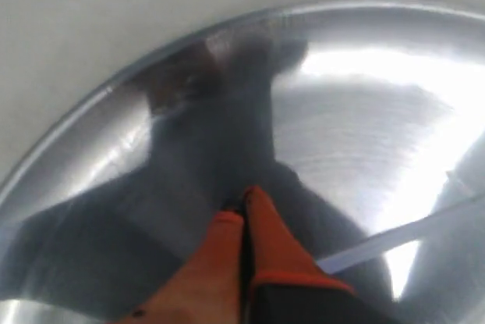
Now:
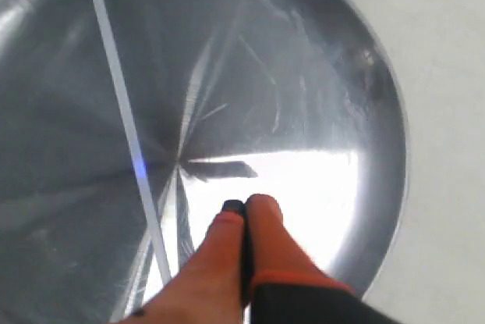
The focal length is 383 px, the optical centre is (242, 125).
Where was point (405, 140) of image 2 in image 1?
out of view
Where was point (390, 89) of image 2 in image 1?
out of view
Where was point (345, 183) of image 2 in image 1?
out of view
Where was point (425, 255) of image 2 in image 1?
out of view
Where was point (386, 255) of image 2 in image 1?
out of view
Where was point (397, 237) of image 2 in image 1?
out of view
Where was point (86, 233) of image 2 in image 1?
out of view
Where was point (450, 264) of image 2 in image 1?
out of view
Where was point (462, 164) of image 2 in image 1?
out of view
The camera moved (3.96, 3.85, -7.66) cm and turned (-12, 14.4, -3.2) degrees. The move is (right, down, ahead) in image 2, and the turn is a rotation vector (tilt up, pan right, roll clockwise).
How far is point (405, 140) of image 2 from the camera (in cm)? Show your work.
Same point in image 1: out of view, so can't triangulate
Estimated depth ≈ 23.1 cm
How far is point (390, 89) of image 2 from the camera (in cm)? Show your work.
Same point in image 1: out of view, so can't triangulate
Estimated depth ≈ 22.6 cm
